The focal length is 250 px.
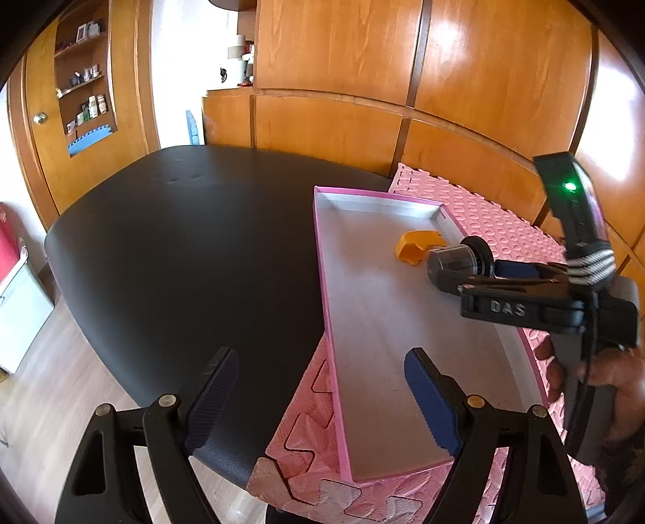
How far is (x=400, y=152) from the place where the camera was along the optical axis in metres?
0.479

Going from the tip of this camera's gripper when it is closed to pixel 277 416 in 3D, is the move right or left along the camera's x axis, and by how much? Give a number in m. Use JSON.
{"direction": "left", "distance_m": 0.032}

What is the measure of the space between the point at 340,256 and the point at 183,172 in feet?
1.522

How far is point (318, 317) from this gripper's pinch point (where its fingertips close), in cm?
9.8

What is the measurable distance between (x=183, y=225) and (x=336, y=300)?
272 mm

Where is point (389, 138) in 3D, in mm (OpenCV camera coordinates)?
(151, -313, 464)

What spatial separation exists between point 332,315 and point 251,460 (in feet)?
0.438

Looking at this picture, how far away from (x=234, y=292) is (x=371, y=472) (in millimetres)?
207

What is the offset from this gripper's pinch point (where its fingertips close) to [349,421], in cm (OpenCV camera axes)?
(2.0, 6.1, 1.9)

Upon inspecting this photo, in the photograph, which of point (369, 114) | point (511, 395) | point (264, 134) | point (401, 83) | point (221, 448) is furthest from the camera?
point (264, 134)

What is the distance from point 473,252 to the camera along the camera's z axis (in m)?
0.214

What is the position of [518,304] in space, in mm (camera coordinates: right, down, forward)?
(112, 13, 108)

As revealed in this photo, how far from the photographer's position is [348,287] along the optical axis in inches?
8.98

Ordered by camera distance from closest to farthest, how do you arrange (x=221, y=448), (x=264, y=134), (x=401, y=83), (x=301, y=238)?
(x=221, y=448), (x=301, y=238), (x=401, y=83), (x=264, y=134)

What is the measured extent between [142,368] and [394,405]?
228 mm

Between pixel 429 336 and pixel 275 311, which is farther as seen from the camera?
pixel 275 311

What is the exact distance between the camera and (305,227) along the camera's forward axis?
33.3cm

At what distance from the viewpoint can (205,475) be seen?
463 mm

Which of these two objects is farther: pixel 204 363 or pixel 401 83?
pixel 401 83

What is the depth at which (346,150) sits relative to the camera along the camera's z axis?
1.716 feet

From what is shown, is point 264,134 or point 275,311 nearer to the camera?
point 275,311

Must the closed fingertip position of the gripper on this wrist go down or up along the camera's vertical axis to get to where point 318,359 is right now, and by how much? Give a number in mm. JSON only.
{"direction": "down", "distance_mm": 26}

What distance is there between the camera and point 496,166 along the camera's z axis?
0.394 m

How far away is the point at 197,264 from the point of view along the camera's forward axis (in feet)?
0.903

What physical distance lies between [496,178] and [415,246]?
15.05 inches

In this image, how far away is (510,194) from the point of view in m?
0.415

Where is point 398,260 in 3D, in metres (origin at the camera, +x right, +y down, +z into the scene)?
(0.084, -0.023, 0.260)
